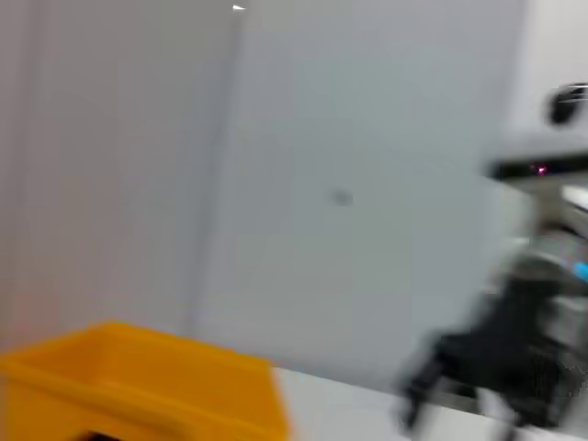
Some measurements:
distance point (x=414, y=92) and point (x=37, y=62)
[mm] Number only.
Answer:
493
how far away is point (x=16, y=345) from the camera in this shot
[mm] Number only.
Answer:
467
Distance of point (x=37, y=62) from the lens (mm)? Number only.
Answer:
437
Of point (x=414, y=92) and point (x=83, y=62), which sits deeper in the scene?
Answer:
point (x=414, y=92)
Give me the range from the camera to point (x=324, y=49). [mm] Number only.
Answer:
787
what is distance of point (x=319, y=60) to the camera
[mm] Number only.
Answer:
790
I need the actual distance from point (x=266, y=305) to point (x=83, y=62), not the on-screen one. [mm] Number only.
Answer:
469
